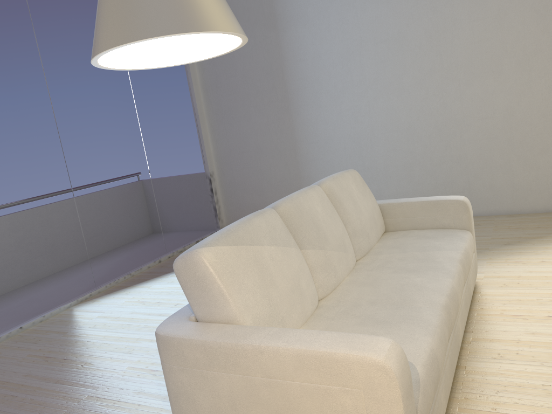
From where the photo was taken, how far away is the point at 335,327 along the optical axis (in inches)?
75.8

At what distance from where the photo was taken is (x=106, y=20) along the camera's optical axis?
1.38 feet

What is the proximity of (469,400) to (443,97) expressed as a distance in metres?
3.38

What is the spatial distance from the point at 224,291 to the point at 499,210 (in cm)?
380

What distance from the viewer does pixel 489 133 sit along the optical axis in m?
4.54

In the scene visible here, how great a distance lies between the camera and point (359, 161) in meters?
5.17

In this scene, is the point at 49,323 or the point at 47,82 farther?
the point at 47,82

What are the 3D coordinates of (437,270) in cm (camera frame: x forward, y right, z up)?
(238, 81, -32)

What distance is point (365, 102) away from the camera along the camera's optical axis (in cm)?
500

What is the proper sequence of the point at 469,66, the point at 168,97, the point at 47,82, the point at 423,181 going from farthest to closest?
the point at 168,97 → the point at 423,181 → the point at 469,66 → the point at 47,82

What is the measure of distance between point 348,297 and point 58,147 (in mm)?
3006

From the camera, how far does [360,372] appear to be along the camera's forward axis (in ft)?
4.37

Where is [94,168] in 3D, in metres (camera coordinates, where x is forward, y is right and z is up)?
(4.40, -1.67, 0.35)

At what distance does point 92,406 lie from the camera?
2.39 m

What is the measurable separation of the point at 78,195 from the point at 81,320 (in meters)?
1.14

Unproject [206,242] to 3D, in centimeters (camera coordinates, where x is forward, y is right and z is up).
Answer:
(176, -26, -13)

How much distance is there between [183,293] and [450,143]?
2.93 meters

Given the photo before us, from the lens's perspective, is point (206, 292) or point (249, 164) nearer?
point (206, 292)

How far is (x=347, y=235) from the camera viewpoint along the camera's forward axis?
2.69 meters

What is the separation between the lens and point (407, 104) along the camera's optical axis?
15.8 feet

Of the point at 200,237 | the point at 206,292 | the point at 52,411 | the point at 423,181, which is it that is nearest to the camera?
the point at 206,292

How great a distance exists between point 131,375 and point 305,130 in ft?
11.3

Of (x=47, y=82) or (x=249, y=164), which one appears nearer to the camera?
(x=47, y=82)
